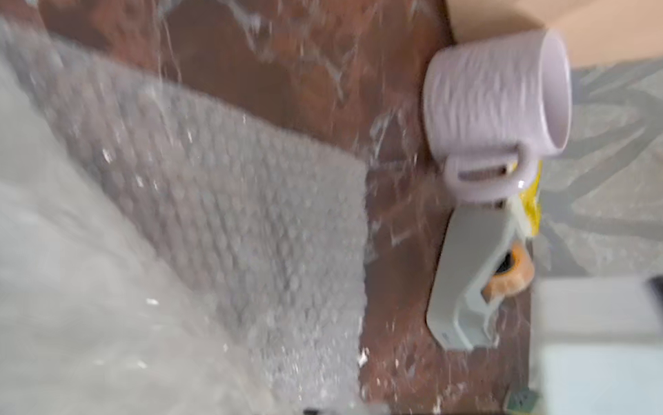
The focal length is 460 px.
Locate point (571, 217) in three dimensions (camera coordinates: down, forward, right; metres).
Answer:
(0.017, 0.748, 0.315)

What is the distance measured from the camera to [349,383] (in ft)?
1.066

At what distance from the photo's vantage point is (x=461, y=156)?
429mm

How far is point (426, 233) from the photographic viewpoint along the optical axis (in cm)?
43.6

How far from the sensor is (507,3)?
1.450 ft

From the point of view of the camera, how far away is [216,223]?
0.753 feet

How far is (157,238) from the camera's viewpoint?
19.8cm

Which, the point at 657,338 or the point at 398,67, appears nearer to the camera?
the point at 657,338

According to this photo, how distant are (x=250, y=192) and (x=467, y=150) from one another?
0.230m

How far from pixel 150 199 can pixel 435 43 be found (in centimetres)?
33.8

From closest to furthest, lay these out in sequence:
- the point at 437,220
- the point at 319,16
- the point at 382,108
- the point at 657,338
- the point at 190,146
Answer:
1. the point at 657,338
2. the point at 190,146
3. the point at 319,16
4. the point at 382,108
5. the point at 437,220

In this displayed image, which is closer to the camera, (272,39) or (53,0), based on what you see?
(53,0)

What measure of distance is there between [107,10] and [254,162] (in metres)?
0.103

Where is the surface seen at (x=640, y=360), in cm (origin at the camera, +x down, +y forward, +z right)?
(2.3, 8.8, 4.7)

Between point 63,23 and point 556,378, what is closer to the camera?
point 556,378

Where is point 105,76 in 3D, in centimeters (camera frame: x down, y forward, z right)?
(-5.2, 18.1, -9.4)

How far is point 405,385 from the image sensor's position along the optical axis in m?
0.394

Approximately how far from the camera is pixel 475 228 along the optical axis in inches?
18.05

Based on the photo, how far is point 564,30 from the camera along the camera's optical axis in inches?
17.32

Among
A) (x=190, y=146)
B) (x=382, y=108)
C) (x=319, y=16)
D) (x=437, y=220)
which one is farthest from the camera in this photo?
(x=437, y=220)

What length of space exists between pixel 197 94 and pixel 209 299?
0.312 ft

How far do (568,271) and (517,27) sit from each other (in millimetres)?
400

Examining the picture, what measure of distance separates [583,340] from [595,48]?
420mm
